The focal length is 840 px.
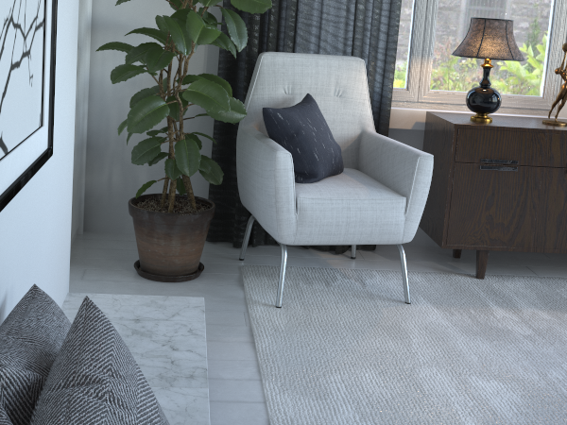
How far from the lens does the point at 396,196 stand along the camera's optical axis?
288 cm

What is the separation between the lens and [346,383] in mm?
2304

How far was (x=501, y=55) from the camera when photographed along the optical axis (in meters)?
3.08

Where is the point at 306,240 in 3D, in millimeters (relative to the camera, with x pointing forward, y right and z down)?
(2815, 77, 91)

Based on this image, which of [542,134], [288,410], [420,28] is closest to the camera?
[288,410]

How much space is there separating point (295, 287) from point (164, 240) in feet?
1.63

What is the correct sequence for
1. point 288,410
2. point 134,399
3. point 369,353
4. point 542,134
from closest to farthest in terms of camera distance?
point 134,399 < point 288,410 < point 369,353 < point 542,134

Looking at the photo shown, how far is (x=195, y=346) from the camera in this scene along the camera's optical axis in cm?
209

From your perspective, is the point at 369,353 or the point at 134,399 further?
the point at 369,353

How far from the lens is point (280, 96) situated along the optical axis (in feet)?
10.5

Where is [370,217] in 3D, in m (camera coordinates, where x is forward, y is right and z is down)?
(2.84, 0.29, 0.02)

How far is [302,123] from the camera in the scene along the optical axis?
2.93 m

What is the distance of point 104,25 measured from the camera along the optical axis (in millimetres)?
3358

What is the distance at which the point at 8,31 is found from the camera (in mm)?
1297

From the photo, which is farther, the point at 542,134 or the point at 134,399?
the point at 542,134

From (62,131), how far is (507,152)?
177 centimetres

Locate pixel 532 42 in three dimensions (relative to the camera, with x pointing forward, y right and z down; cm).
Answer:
(359, 108, -74)

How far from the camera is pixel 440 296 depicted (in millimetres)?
3073

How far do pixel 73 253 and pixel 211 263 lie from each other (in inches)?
21.1

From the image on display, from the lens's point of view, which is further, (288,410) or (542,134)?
(542,134)

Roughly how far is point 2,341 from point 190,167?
1594 millimetres

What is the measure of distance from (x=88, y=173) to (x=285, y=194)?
3.69 ft

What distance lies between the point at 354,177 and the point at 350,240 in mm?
313
